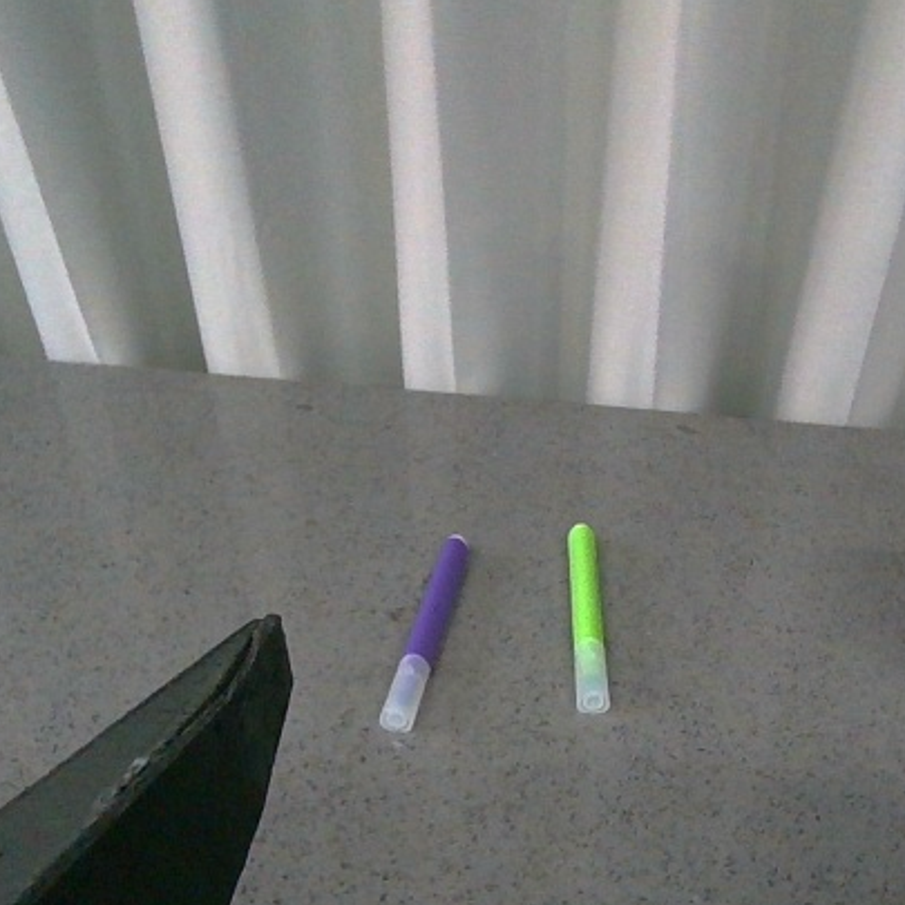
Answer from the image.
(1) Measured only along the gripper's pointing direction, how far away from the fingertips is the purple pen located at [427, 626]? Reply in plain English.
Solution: To be level with the purple pen located at [427, 626], the gripper must still advance 27.5 centimeters.
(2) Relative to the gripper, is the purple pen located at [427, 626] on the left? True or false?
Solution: true
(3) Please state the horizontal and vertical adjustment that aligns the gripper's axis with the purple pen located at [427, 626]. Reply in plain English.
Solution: The in-plane displacement from the gripper axis to the purple pen located at [427, 626] amounts to 7.5 centimeters left and 22.7 centimeters down.
